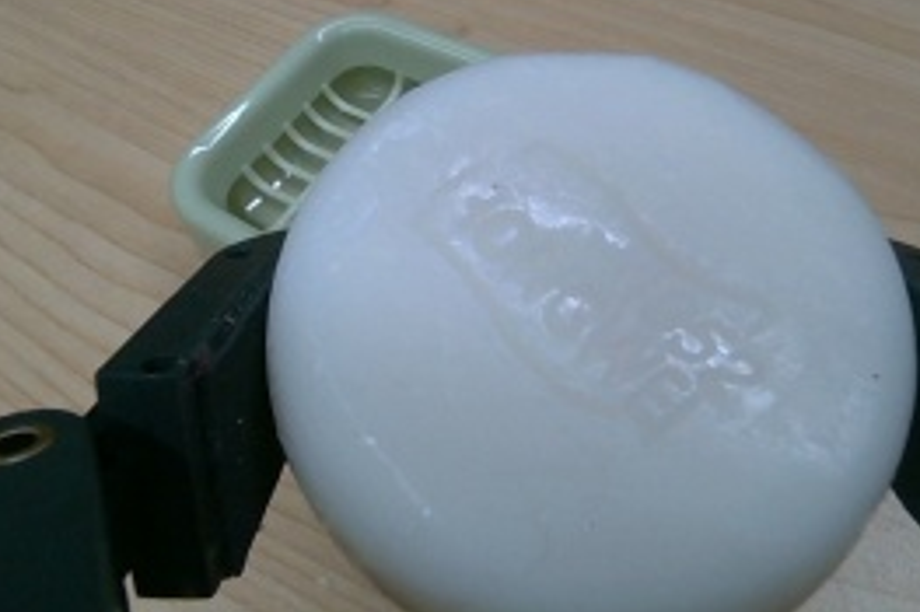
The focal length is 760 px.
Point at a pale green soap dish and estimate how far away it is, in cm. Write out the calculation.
Position in the image: (250, 169)
Opposite edges: (187, 222), (417, 28)
Size in pixels = √((417 - 187)² + (222 - 28)²) = 301 px
True size ≈ 8.3 cm
Distance = focal length × true size / size in pixels = 760 × 8.3 / 301 = 21.0 cm
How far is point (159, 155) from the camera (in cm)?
23.9
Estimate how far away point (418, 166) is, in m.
0.08
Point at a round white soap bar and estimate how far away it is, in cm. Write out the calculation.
Position in the image: (592, 347)
Opposite edges: (271, 360), (911, 360)
Size in pixels = 911 - 271 = 640 px
True size ≈ 6.2 cm
Distance = focal length × true size / size in pixels = 760 × 6.2 / 640 = 7.4 cm
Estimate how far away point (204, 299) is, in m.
0.08
